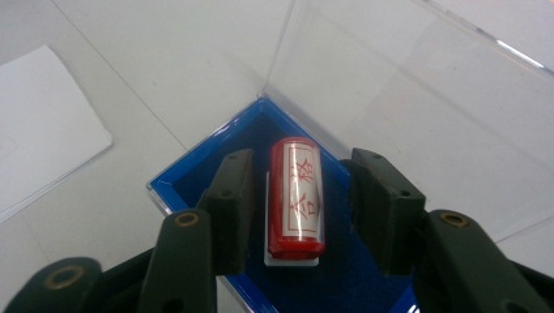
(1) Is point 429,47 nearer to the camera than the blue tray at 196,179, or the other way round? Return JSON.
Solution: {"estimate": "blue tray at 196,179"}
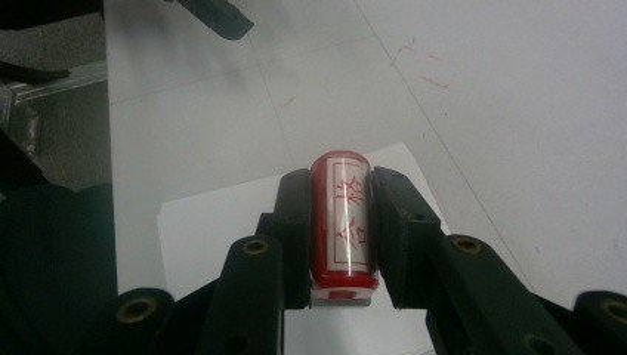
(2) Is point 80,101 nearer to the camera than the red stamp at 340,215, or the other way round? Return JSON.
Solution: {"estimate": "red stamp at 340,215"}
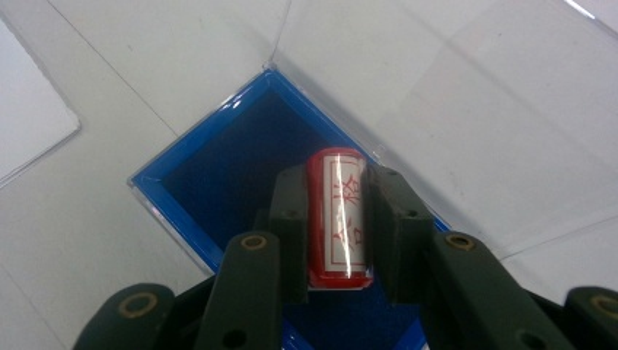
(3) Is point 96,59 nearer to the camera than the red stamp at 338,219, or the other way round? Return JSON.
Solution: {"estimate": "red stamp at 338,219"}
